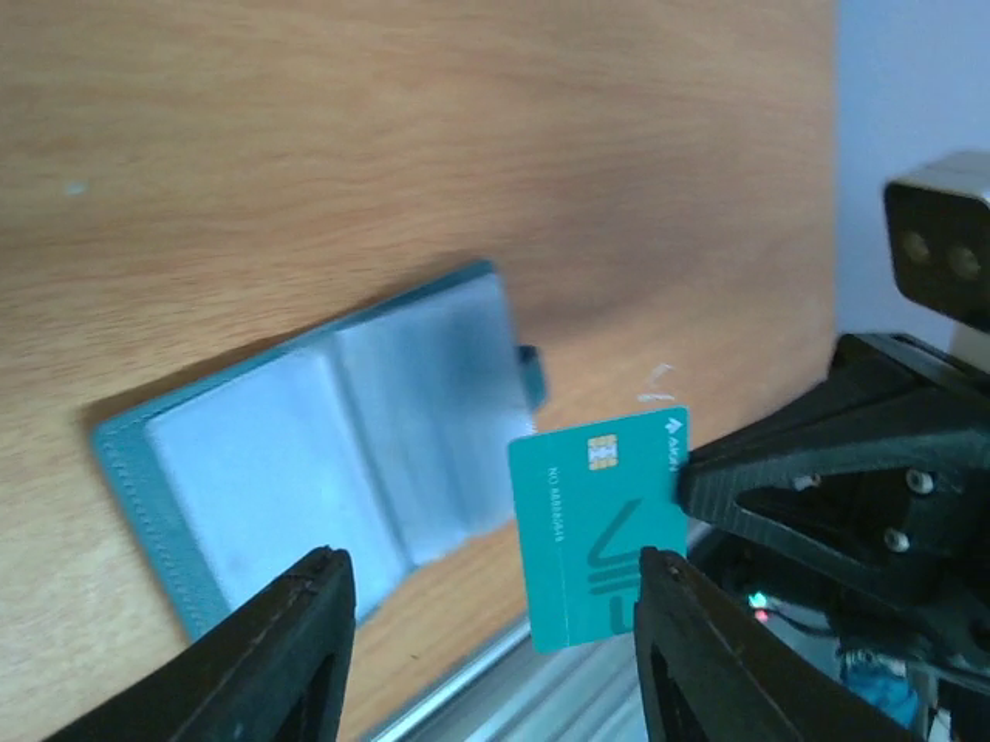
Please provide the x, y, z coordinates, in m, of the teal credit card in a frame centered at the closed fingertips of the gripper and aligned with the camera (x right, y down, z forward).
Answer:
(0.029, 0.001, 0.081)
